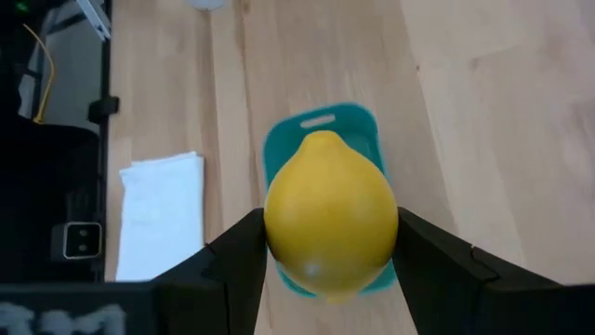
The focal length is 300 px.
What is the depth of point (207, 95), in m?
0.386
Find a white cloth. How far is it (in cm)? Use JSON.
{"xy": [162, 207], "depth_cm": 36.5}
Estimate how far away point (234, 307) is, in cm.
6.5
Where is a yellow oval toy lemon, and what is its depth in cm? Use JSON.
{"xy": [331, 219], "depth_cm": 8.1}
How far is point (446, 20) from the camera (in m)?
0.302
